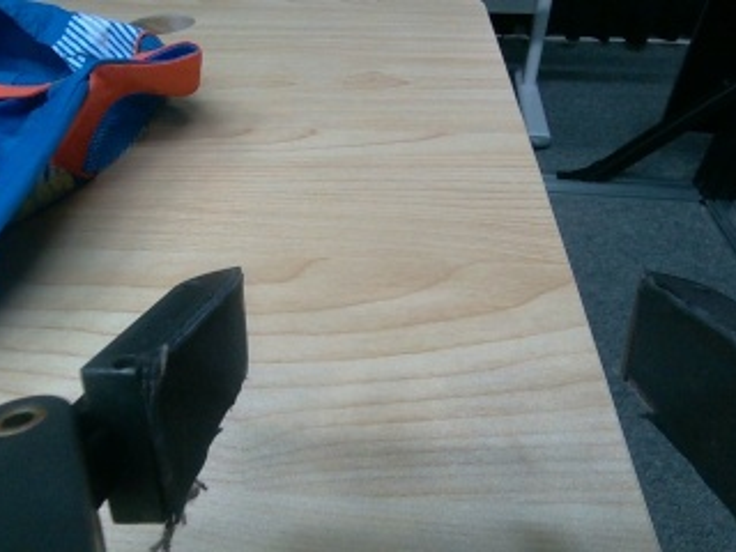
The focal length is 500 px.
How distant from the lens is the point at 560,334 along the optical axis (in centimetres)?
15.7

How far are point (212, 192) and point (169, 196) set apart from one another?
0.019 metres

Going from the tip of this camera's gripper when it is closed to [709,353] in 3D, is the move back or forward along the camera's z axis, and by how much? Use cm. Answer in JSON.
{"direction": "back", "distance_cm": 4.1}

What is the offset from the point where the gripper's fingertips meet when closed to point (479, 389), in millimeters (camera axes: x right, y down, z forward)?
(19, 26, 31)

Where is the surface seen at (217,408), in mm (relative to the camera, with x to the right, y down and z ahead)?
(-25, 22, 85)

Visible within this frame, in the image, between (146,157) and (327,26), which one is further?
(327,26)

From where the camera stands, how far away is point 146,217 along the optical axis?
208 millimetres

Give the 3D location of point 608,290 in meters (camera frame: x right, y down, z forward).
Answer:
(0.494, 0.031, 1.008)

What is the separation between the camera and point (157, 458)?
67 mm

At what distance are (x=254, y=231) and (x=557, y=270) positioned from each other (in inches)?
4.58

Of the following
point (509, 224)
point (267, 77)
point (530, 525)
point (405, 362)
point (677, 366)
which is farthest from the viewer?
point (267, 77)

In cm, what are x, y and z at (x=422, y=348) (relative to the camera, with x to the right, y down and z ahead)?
(1.7, 2.2, 15.5)

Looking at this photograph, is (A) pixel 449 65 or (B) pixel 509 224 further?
(A) pixel 449 65

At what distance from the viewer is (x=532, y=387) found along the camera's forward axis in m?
0.143

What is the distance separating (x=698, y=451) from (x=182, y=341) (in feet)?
0.260

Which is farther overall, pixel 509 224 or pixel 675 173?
pixel 675 173

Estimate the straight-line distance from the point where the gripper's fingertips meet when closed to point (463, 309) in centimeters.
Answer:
5.8

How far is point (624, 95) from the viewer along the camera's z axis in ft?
5.432

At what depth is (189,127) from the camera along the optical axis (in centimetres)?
26.3

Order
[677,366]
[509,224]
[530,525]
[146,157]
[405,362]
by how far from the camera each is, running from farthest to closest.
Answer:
[146,157]
[509,224]
[405,362]
[530,525]
[677,366]

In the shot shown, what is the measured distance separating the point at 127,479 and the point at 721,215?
4.636 ft

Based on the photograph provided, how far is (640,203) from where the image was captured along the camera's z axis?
121.0 centimetres

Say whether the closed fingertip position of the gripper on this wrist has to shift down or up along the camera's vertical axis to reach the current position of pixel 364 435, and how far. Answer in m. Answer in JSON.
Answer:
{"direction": "down", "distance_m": 0.036}

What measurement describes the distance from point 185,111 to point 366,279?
168 mm

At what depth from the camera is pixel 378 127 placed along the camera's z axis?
0.850ft

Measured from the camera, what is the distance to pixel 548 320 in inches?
6.37

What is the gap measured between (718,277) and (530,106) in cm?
77.2
